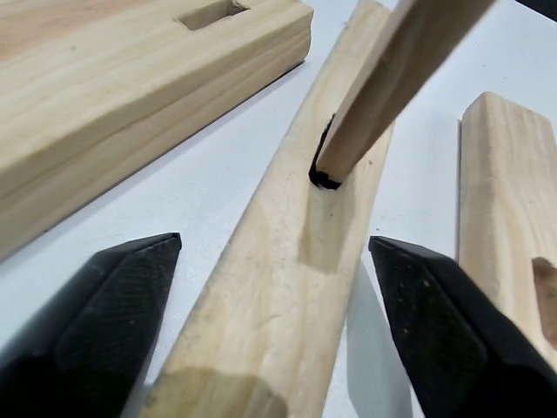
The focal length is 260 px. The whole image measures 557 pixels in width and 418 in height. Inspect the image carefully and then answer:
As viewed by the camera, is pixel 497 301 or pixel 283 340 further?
pixel 497 301

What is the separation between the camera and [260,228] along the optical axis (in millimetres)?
80

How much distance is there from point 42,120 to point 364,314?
135mm

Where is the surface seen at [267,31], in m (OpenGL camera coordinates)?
(-0.005, 0.103, -0.141)

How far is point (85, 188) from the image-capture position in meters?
0.106

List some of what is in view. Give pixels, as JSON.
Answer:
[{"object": "crossbar", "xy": [392, 70]}]

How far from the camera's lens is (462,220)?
0.422 ft

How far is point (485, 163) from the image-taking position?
0.134 metres

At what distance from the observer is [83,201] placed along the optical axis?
0.109 m

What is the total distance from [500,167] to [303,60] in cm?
13.5

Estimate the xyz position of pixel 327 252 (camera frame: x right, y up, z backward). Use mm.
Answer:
(15, -9, -79)

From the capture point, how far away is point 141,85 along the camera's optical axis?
0.347 feet

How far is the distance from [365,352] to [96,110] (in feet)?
0.429

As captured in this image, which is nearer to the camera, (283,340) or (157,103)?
(283,340)

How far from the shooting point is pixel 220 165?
0.131 meters

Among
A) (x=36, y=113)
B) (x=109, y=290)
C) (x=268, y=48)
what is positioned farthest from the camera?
(x=268, y=48)

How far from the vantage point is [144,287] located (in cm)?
7.7

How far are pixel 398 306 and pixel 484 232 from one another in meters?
0.065
